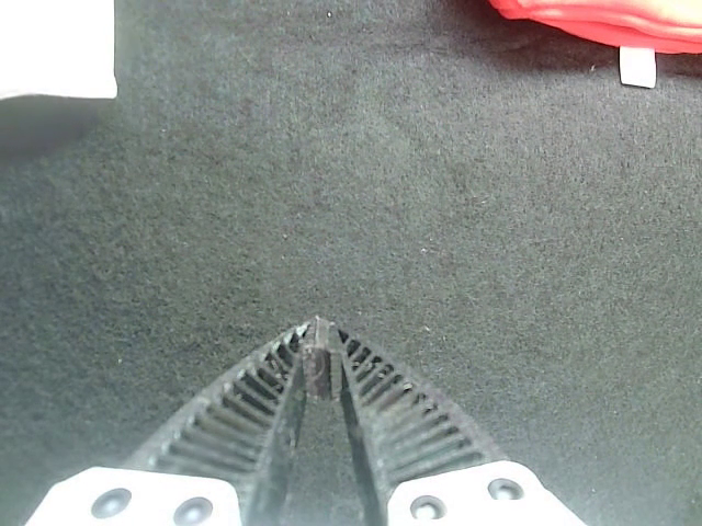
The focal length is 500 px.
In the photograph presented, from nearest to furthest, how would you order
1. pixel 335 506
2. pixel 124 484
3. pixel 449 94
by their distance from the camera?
pixel 124 484 → pixel 335 506 → pixel 449 94

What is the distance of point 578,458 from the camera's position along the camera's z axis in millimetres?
162

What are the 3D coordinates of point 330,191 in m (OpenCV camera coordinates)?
(-0.005, -0.021, 0.161)

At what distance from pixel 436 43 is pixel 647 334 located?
5.03 inches

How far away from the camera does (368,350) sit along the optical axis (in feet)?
0.38

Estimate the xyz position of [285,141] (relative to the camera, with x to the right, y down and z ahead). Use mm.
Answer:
(-19, -37, 161)

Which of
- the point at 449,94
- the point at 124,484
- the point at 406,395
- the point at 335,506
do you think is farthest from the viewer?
the point at 449,94

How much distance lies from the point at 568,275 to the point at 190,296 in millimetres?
126

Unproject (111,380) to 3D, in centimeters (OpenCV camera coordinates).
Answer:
(-6.4, 3.4, 13.8)

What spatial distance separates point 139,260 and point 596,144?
6.47 inches

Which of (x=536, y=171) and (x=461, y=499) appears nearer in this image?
(x=461, y=499)

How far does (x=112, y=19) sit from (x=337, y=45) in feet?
0.23

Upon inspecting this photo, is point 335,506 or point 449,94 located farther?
point 449,94

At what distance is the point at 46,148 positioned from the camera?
0.14m

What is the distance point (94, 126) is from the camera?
0.15 m

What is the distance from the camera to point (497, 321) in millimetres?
165

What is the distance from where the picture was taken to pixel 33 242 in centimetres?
14.0

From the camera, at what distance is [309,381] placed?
11.7 cm

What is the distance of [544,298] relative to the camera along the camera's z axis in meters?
0.17

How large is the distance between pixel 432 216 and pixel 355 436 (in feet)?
0.29

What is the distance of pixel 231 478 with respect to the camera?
0.270 feet

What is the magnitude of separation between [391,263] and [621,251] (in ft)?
0.28

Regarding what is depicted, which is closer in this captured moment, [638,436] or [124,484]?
[124,484]
